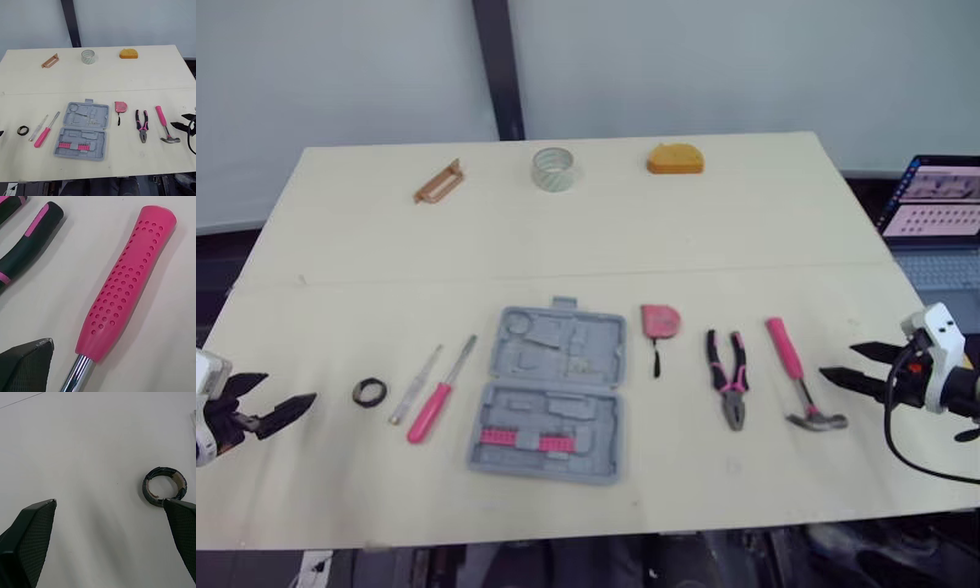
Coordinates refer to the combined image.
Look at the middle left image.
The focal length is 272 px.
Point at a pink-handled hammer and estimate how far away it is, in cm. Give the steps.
Pixel: (122, 285)
Edge pixels: (84, 322), (118, 339)
Size in pixels = √((118 − 84)² + (339 − 322)²) = 38 px
True size ≈ 2.1 cm
Depth = focal length × true size / size in pixels = 272 × 2.1 / 38 = 15.0 cm
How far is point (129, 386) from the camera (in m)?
0.14
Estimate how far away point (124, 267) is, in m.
0.15
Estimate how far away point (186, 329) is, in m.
0.15
